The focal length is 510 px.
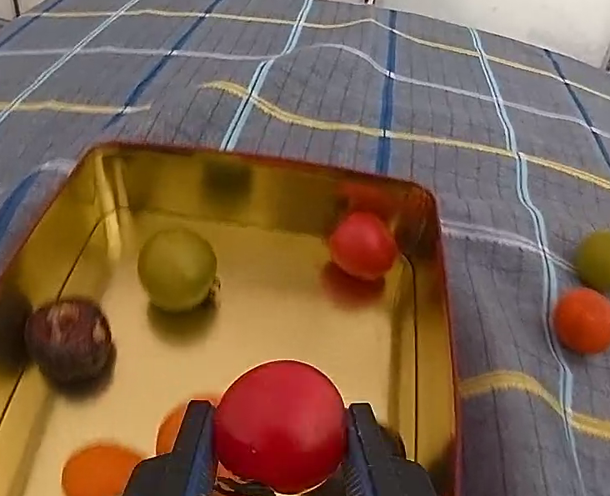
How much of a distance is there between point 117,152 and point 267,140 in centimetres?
12.0

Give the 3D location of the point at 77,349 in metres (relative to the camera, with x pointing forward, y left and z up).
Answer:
(0.192, 0.093, -0.041)

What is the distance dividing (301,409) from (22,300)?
152 millimetres

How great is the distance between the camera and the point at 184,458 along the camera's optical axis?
88mm

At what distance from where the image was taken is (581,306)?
23.1 cm

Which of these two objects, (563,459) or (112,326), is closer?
(563,459)

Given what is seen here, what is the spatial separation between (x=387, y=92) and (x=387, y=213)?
19.4 centimetres

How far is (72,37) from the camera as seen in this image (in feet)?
1.51

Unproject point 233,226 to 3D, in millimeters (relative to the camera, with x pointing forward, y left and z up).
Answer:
(280, 39, 12)

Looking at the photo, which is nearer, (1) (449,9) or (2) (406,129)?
(2) (406,129)

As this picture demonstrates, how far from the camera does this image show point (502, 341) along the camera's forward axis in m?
0.23

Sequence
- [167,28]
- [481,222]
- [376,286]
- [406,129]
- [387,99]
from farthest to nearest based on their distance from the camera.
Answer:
[167,28], [387,99], [406,129], [481,222], [376,286]

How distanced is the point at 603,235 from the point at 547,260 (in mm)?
40

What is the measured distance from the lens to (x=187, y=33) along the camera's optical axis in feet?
1.55

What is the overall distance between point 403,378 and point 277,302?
0.236 ft

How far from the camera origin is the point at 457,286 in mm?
262

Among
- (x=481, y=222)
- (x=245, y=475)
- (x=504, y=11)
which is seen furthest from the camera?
(x=504, y=11)

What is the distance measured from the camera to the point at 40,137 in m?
0.33

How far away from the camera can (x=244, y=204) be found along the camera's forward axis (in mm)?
269

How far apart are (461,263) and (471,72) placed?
0.28 m

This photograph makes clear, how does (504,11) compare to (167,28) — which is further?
(504,11)

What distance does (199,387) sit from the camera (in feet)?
0.70

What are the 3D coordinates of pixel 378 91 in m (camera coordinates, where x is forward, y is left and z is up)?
(0.412, -0.062, 0.131)
